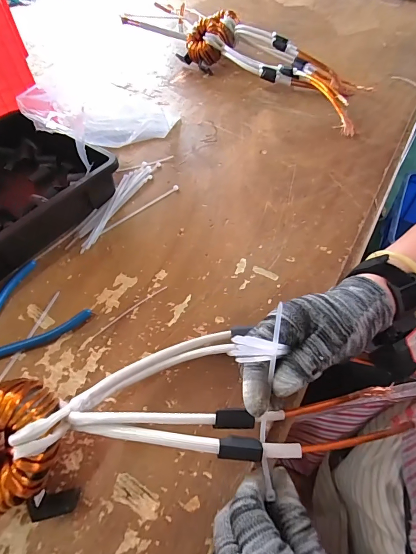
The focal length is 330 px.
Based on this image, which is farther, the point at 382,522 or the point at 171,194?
the point at 171,194

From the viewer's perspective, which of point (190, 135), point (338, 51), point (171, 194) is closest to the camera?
point (171, 194)

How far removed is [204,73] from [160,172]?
1.103 ft

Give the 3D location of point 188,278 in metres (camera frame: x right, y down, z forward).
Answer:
(-0.023, -0.001, 0.409)

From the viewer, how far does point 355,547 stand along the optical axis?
0.368m

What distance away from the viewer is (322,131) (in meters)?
0.562

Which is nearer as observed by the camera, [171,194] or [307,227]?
[307,227]

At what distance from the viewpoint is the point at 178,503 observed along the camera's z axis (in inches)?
11.44

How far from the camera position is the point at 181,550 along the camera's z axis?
275 millimetres

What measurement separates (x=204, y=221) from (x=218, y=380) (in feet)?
0.701

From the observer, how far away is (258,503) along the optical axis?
234mm

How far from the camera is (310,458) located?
0.460 m

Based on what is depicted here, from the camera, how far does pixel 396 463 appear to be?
0.338m

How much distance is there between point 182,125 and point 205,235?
27.5 cm

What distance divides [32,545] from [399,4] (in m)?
1.349

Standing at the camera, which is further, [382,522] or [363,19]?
[363,19]

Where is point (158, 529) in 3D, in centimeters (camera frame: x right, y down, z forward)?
(-3.8, 19.1, 28.2)

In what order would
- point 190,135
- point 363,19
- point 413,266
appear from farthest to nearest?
point 363,19 → point 190,135 → point 413,266

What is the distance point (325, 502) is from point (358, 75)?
0.749 m

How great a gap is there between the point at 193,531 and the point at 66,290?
10.62 inches

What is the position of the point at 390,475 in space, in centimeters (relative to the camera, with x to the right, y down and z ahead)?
(17.2, 18.5, 33.5)

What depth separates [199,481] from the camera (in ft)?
0.976

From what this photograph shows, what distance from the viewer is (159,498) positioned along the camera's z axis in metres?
0.293
